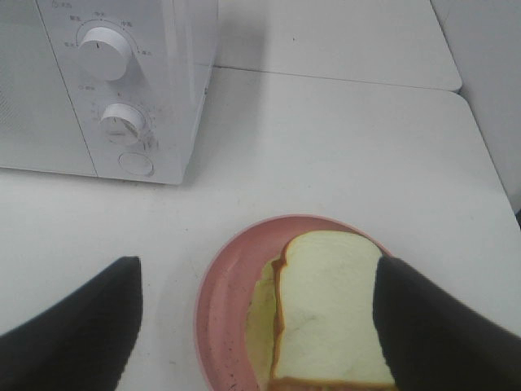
1. Before approaching the microwave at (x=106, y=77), how far must I move horizontally and vertically to be lined up?
a. left 117 mm, then up 32 mm
b. right 117 mm, then up 32 mm
c. right 117 mm, then down 32 mm
d. left 117 mm, then down 32 mm
a.
2. What's the approach-axis offset to the pink plate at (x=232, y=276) from the fingertips?
a. 237 mm
b. 60 mm
c. 120 mm
a.
3. What's the distance to the microwave from the camera position?
a. 324 mm
b. 686 mm
c. 1455 mm
a.
